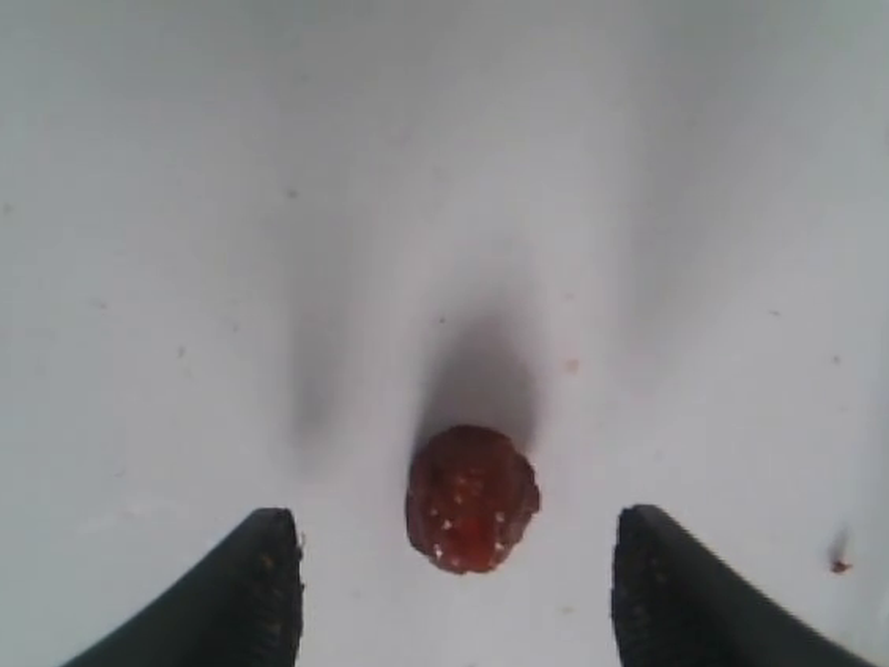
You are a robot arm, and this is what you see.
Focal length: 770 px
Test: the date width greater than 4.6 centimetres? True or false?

false

